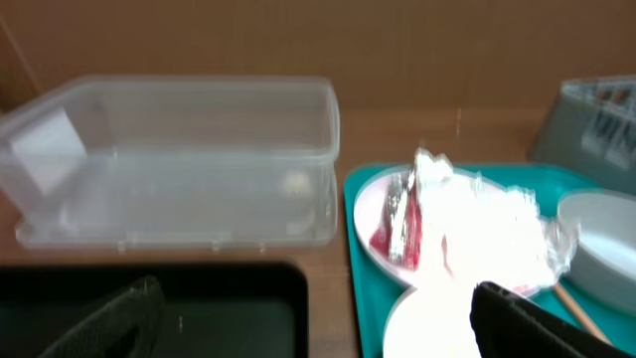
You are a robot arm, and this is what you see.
In the approach direction, what's the distance between the fingertips and the teal tray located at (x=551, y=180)? A rough figure will do.
It's 29 cm.

Tell me the sideways offset of the teal tray relative to the end effector. A rough figure will do.
From here, 29 cm to the right.

